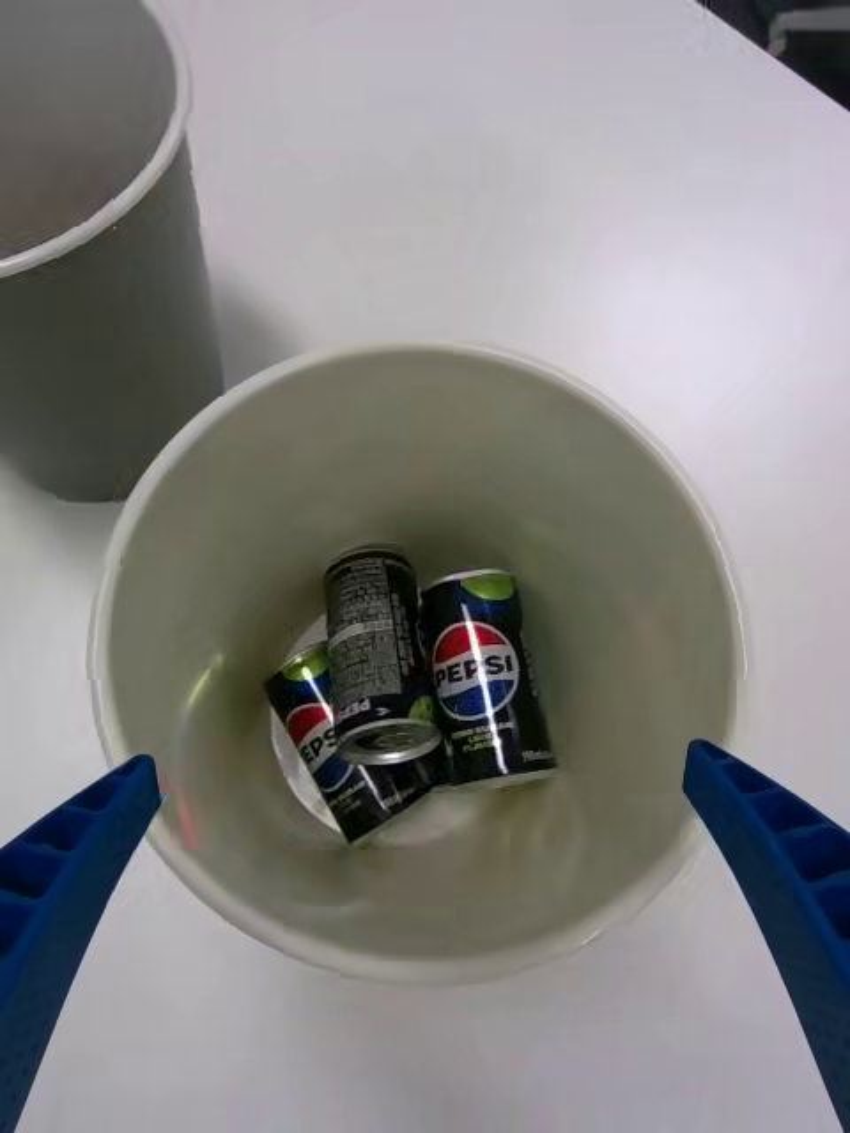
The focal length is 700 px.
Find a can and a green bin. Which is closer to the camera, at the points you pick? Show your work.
Can: at (484, 678), depth ≈ 33.7 cm
Green bin: at (213, 886), depth ≈ 18.8 cm
Depths: 18.8 < 33.7
Closer: green bin
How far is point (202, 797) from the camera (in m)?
0.24
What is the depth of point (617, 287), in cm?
55.5
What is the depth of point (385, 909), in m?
0.24
